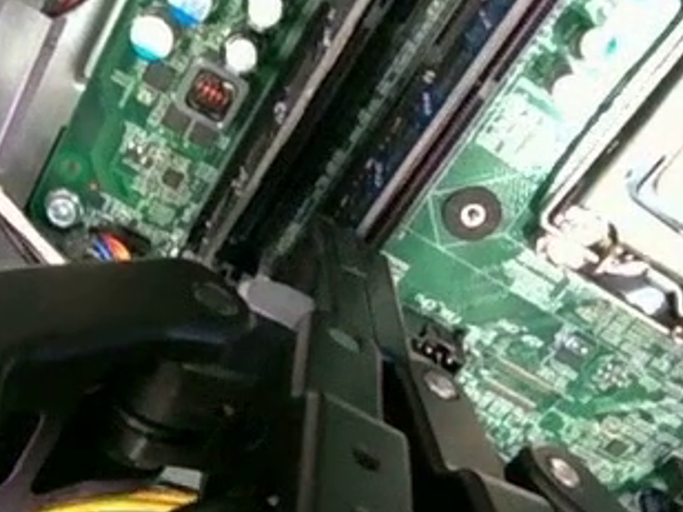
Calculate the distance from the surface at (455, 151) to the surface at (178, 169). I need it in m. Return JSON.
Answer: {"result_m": 0.056}
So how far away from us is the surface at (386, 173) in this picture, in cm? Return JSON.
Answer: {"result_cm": 17.2}
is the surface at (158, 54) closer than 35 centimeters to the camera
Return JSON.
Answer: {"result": true}
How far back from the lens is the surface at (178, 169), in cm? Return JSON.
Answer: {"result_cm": 18.0}
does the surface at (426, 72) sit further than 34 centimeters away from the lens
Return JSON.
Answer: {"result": false}
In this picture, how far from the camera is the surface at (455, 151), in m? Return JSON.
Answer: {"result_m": 0.180}
